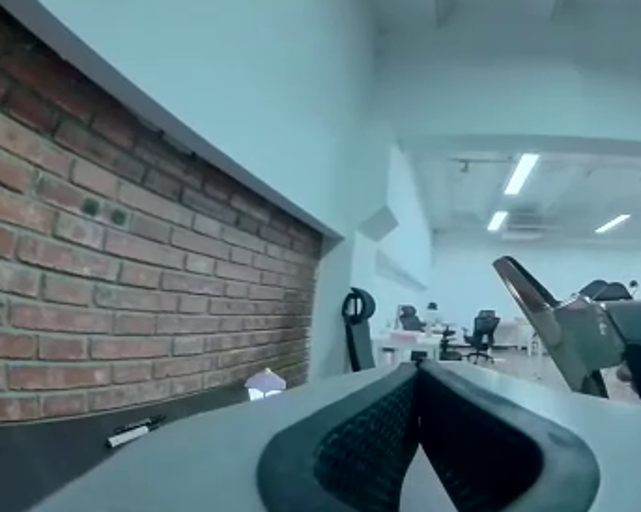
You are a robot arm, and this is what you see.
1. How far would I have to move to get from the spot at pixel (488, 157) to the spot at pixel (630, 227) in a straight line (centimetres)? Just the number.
349.3
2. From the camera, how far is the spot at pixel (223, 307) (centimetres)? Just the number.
98.1
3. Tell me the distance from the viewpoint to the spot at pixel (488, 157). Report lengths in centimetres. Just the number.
304.9
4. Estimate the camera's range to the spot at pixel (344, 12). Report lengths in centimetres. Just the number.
124.9
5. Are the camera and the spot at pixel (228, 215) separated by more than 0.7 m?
Yes
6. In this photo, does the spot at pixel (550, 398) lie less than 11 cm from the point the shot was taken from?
Yes
